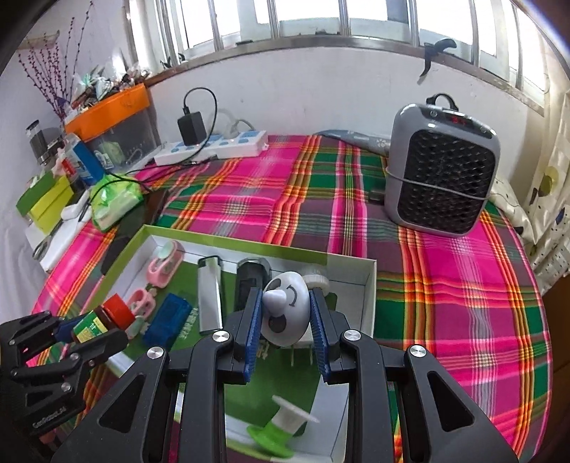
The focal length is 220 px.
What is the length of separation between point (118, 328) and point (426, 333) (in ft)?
0.772

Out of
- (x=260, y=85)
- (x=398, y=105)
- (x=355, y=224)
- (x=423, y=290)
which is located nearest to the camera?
(x=423, y=290)

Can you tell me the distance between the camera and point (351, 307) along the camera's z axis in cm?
16.2

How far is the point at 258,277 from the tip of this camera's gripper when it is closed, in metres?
0.044

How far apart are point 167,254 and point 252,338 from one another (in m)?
0.156

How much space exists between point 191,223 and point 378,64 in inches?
16.60

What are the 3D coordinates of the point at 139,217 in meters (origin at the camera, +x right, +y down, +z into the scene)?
(-0.211, -0.032, 0.272)

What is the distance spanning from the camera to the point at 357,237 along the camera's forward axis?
215mm

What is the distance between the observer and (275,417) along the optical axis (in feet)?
0.315

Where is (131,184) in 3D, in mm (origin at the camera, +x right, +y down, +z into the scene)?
(-245, -87, 283)

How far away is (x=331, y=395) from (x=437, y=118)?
0.227m

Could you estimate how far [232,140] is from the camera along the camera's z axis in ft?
1.248

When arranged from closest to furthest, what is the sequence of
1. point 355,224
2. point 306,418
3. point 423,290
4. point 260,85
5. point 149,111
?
point 306,418
point 423,290
point 355,224
point 260,85
point 149,111

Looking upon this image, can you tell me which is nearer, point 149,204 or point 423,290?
point 423,290

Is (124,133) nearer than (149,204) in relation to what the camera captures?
No

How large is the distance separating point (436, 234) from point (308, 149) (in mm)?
265

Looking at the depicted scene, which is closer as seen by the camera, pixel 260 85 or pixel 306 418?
pixel 306 418

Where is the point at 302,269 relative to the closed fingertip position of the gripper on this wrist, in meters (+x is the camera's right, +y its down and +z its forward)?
(0.015, -0.012, 0.047)

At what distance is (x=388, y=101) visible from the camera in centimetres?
32.8

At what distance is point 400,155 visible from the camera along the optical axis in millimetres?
165

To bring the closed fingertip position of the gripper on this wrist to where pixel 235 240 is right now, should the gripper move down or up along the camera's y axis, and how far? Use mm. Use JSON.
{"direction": "up", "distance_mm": 35}

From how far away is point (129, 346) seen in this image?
0.484ft

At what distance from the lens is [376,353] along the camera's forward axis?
0.218ft

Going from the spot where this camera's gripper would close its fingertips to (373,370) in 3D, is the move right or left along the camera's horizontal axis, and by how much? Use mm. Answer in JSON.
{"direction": "right", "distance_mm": 29}

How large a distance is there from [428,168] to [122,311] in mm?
274

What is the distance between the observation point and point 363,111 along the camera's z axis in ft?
1.185

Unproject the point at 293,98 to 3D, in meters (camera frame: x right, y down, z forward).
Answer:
(0.021, -0.290, 0.386)
